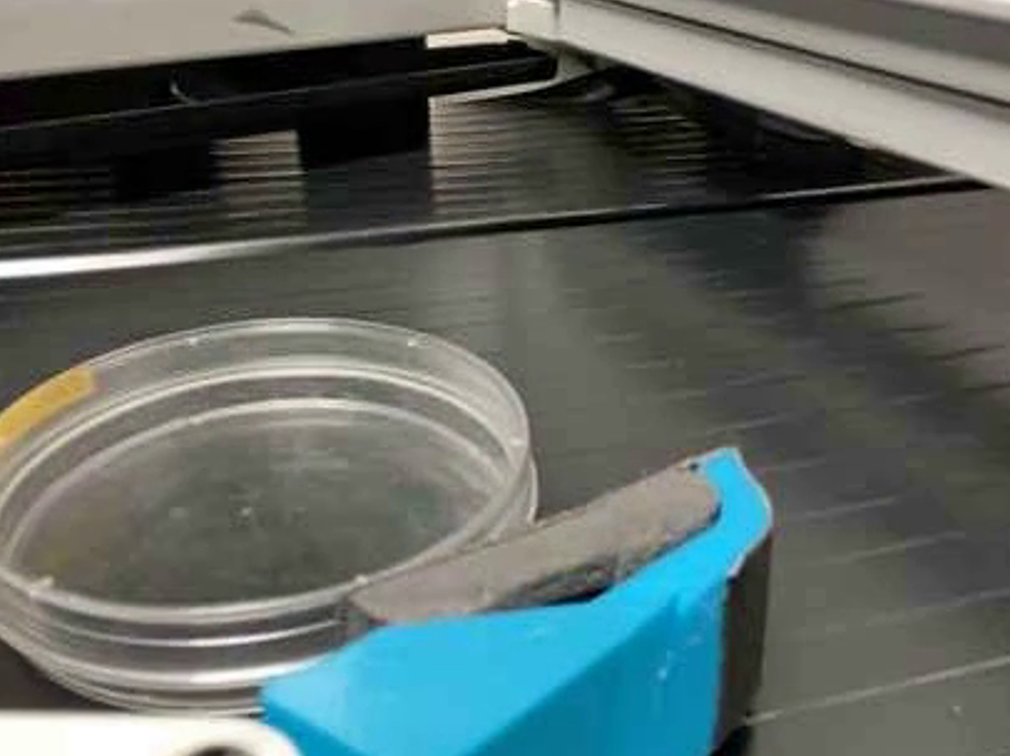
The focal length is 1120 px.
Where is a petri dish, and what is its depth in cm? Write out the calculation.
Position in the image: (175, 511)
Opposite edges: (9, 640), (446, 342)
Span in the image = sqrt((446 - 9)^2 + (640 - 342)^2) = 529 px
Physical span: about 9.8 cm
Depth = focal length * physical span / span in the image = 1120 * 9.8 / 529 = 20.7 cm
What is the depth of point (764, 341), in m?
0.284
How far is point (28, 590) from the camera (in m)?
0.158
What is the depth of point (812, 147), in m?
0.456
